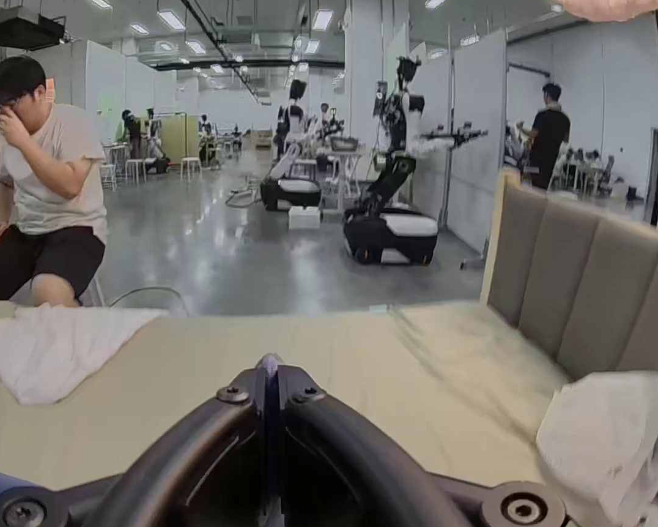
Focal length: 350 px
**Question:** Measure the straight-line distance from the surface at (201, 395) to the surface at (159, 100). (Unit: feet) A rough figure will do. Format: JSON
**Answer:** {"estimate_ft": 24}

**Question:** What distance separates the surface at (201, 395) from the camera? (Unit: feet) A rough figure will do. Format: JSON
**Answer:** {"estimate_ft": 2}

**Question:** Where along the depth axis is the surface at (484, 242), counting from the camera? (Unit: feet) A rough figure will do. Format: JSON
**Answer:** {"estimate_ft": 9}

**Question:** Distance of the surface at (424, 389) from the lens? (Unit: feet) A rough figure will do. Format: JSON
**Answer:** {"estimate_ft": 2}

**Question:** Guess how far the surface at (254, 58) is from the lens. (Unit: feet) A rough figure will do. Format: JSON
**Answer:** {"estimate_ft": 21}

**Question:** Of the two, the surface at (63, 441) and the surface at (41, 33), which is closest to the camera? Format: JSON
**Answer:** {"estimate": "surface at (63, 441)"}

**Question:** Need depth of the surface at (159, 100) from the camera. (Unit: feet) A rough figure will do. Format: JSON
**Answer:** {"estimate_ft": 20}

